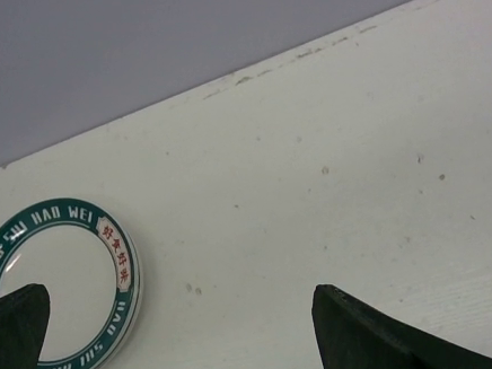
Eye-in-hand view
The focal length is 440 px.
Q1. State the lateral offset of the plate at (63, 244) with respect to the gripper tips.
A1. 143 mm left

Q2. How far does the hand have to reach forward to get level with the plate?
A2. 234 mm

